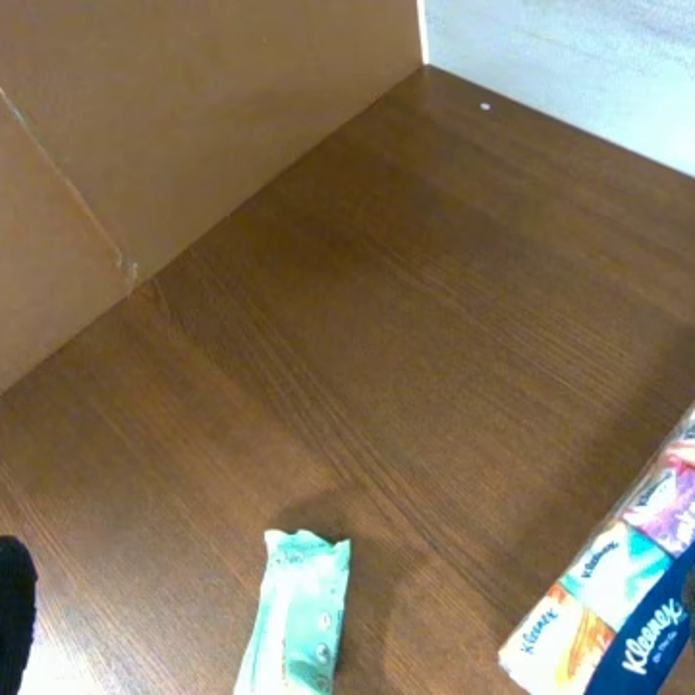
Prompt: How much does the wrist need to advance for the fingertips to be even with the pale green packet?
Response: 0.195 m.

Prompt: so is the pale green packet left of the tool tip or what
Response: Yes.

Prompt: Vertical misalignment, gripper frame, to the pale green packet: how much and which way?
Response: 0.253 m down.

